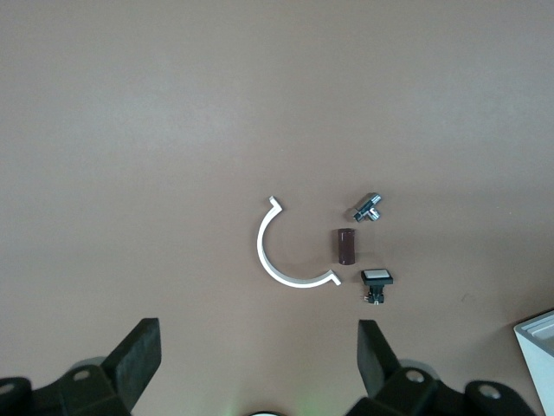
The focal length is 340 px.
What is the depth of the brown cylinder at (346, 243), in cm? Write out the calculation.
Physical span ≈ 6.5 cm
Opposite edges: (346, 228), (346, 264)
Span in pixels = 264 - 228 = 36 px
Depth = focal length × physical span / span in pixels = 340 × 6.5 / 36 = 61.4 cm
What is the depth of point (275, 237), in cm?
61.6
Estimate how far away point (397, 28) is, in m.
0.549
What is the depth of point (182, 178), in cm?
59.8
